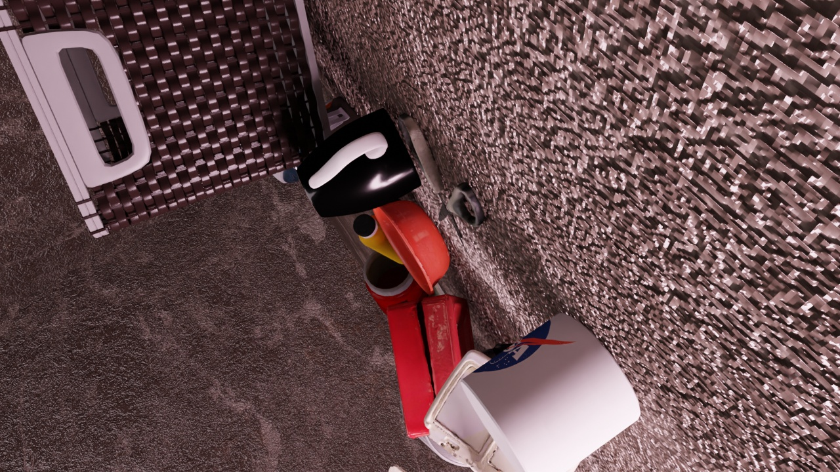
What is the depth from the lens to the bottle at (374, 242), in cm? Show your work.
Opposite edges: (366, 213), (397, 263)
Real span parallel to the image plane: about 8.0 cm
Span in pixels = sqrt((397 - 366)^2 + (263 - 213)^2) = 59 px
Focal length: about 600 px
Depth = focal length * real span / span in pixels = 600 * 8.0 / 59 = 81.4 cm
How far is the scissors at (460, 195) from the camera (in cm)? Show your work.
Opposite edges: (403, 113), (469, 225)
Real span parallel to the image plane: about 11.5 cm
Span in pixels = sqrt((469 - 403)^2 + (225 - 113)^2) = 130 px
Depth = focal length * real span / span in pixels = 600 * 11.5 / 130 = 53.1 cm
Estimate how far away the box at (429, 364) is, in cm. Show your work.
Opposite edges: (405, 304), (427, 434)
Real span parallel to the image plane: about 15.9 cm
Span in pixels = sqrt((427 - 405)^2 + (434 - 304)^2) = 132 px
Depth = focal length * real span / span in pixels = 600 * 15.9 / 132 = 72.3 cm
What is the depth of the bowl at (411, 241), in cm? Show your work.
Opposite edges: (376, 208), (432, 294)
Real span parallel to the image plane: about 12.2 cm
Span in pixels = sqrt((432 - 376)^2 + (294 - 208)^2) = 103 px
Depth = focal length * real span / span in pixels = 600 * 12.2 / 103 = 71.1 cm
